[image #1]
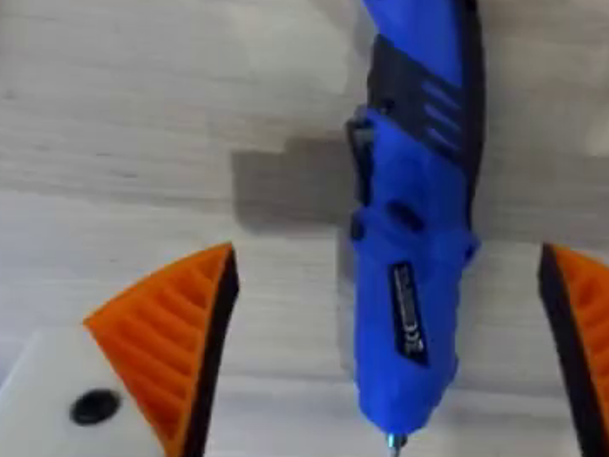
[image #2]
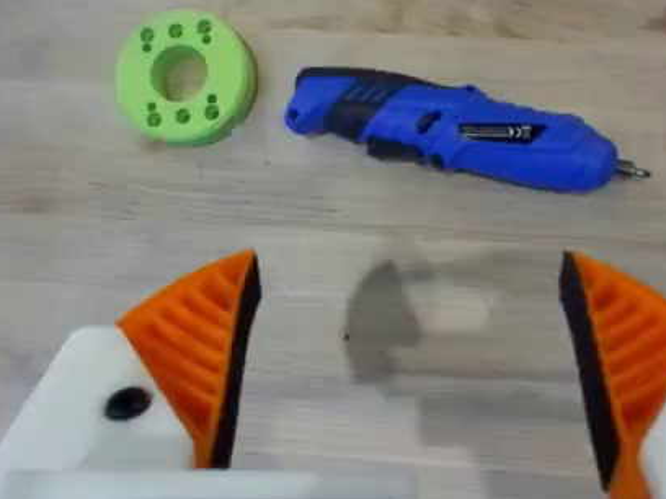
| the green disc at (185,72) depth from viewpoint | 418 millimetres |
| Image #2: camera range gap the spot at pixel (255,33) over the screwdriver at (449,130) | 69 millimetres |
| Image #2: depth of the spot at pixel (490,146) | 340 millimetres |
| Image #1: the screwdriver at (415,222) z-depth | 241 millimetres |
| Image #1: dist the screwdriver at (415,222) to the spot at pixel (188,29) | 120 millimetres |
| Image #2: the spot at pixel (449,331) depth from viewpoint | 380 millimetres |
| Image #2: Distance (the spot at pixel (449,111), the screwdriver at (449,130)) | 12 millimetres |
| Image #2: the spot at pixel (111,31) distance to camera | 432 millimetres |
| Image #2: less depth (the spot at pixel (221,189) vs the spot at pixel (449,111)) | the spot at pixel (449,111) |
